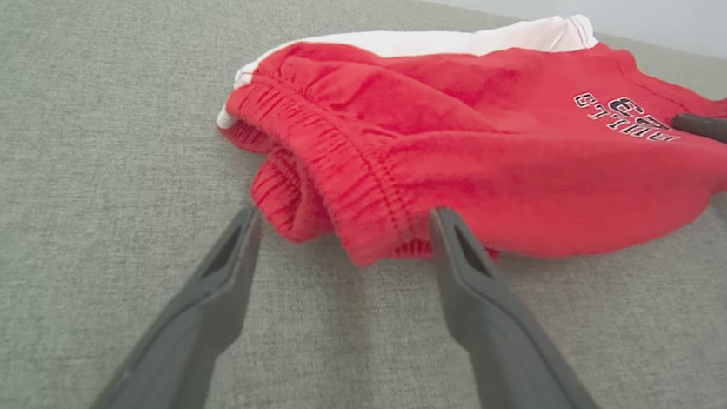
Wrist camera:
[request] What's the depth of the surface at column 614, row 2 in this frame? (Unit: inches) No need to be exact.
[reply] About 21 inches
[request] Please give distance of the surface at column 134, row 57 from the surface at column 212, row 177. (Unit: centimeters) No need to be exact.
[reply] About 8 centimeters
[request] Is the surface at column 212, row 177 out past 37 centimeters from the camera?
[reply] No
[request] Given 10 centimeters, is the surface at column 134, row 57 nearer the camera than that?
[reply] No
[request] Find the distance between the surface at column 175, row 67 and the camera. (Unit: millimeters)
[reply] About 182 millimeters
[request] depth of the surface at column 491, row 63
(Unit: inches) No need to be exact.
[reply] About 8 inches
